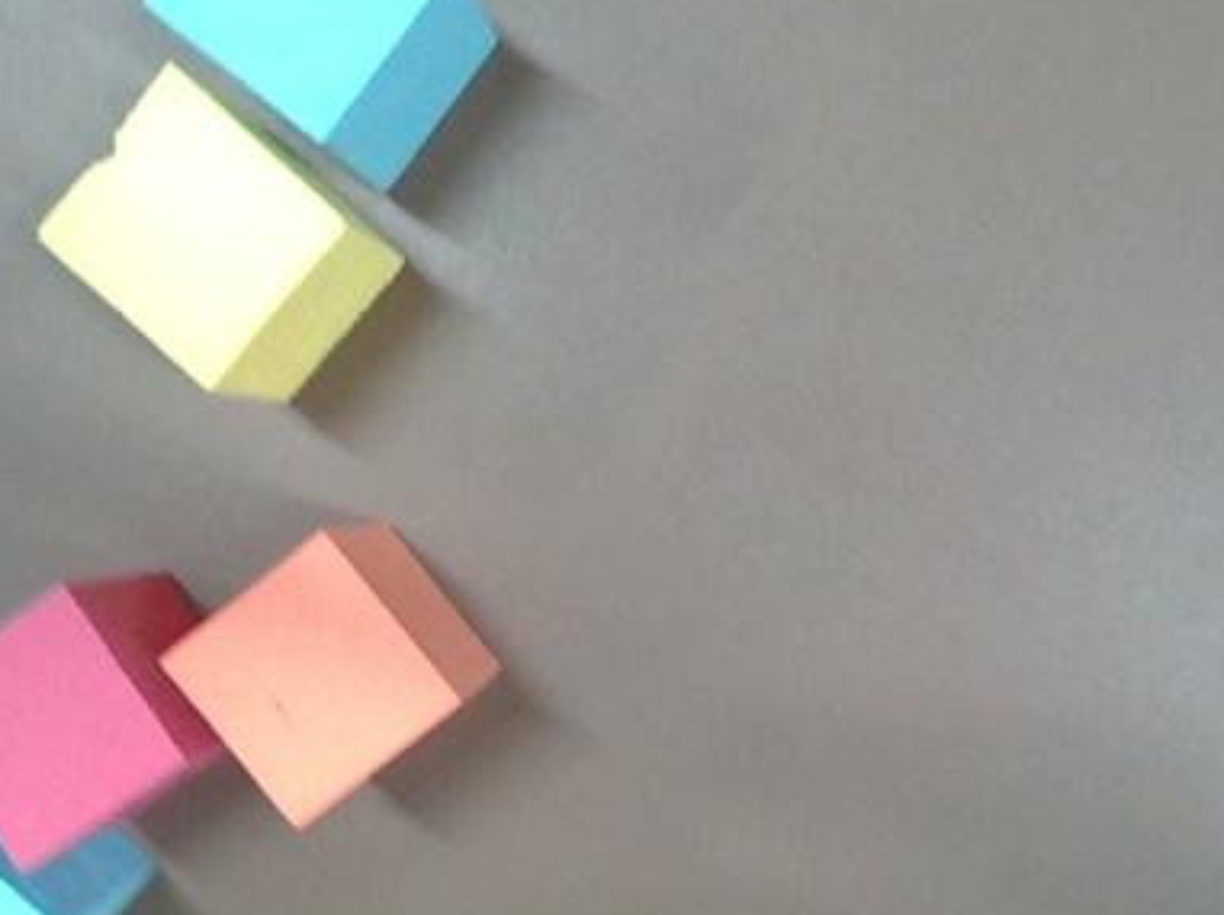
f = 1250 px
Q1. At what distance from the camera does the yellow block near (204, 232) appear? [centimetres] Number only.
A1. 32.9

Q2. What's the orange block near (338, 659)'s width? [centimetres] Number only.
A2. 7.5

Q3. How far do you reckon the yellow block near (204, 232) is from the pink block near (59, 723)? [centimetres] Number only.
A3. 14.1

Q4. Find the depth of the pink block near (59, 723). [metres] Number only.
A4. 0.346

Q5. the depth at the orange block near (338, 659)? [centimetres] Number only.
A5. 34.0

